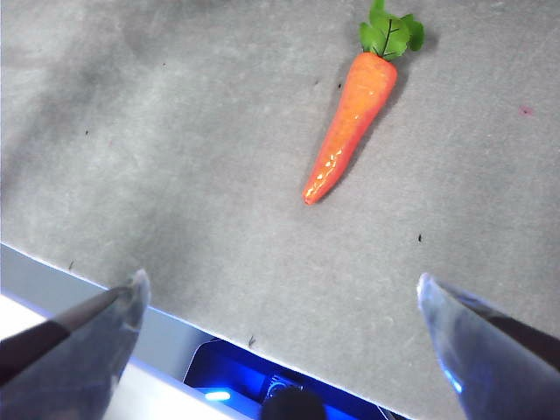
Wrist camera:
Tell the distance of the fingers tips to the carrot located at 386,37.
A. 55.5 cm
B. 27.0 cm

B

